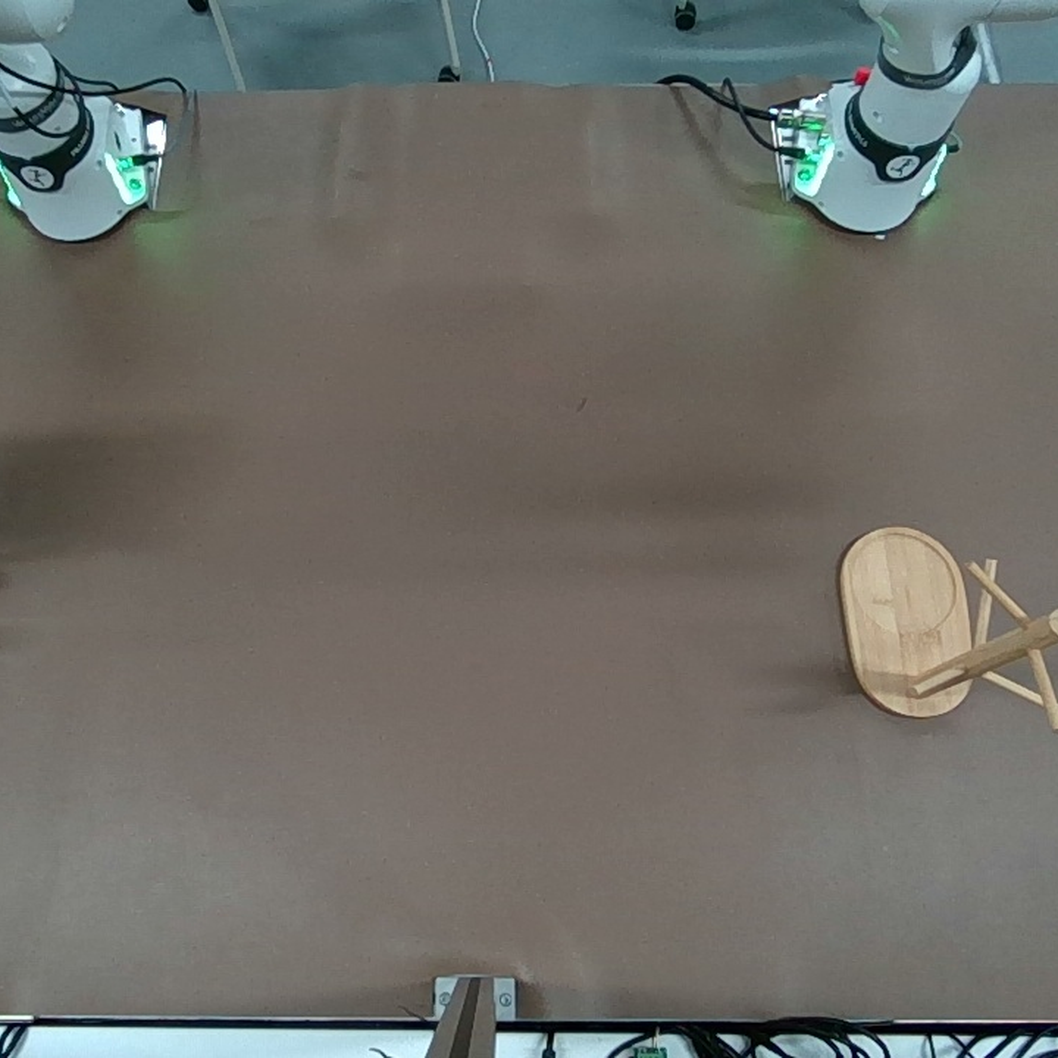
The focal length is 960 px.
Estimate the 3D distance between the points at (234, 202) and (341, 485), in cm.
45.9
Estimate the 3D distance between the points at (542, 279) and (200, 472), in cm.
50.4
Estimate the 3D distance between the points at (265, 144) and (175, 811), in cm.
90.2
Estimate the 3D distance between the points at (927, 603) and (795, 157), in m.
0.636
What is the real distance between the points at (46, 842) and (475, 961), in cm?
47.4
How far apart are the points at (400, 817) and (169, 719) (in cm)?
28.3
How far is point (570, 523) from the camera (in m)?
1.143
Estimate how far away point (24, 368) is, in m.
1.235
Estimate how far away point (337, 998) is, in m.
0.969
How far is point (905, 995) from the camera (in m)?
0.960
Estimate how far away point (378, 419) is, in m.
1.197
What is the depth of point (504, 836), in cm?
102.1
